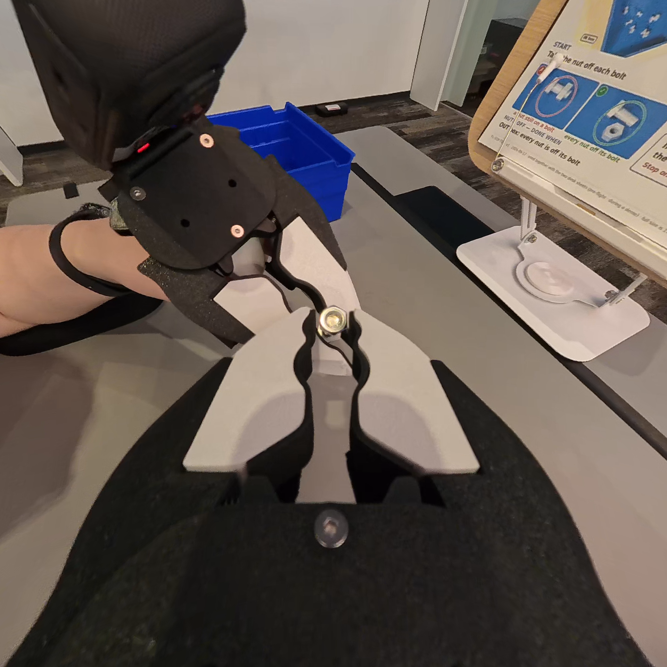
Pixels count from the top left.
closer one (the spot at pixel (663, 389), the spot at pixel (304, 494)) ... the spot at pixel (304, 494)
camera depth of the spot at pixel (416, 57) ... 269 centimeters
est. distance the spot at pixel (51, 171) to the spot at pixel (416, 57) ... 321 centimeters
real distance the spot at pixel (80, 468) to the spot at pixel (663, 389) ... 61 centimeters
